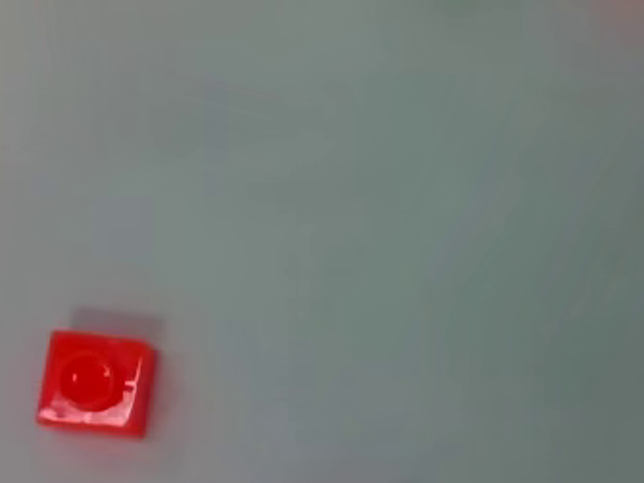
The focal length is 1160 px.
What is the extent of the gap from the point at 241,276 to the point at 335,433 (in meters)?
0.032

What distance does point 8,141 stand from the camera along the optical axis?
20.9cm

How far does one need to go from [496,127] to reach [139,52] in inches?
2.55

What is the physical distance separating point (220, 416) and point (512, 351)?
0.166ft

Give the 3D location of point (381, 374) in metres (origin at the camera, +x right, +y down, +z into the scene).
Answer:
(0.010, 0.023, 0.197)

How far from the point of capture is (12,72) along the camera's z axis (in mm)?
212

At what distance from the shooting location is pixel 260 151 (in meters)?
0.207

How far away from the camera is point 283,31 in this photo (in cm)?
21.2

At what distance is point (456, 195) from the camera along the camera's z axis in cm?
20.4

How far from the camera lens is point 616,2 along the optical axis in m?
0.212

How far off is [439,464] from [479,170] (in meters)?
0.052

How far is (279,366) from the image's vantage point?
19.8 cm

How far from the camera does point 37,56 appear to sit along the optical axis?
0.697 feet

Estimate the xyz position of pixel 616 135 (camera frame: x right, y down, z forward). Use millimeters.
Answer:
(52, -19, 206)

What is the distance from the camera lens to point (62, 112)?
8.26 inches

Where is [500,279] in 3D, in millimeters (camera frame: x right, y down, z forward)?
(31, 7, 200)

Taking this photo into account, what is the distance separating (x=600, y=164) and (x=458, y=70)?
3.1cm
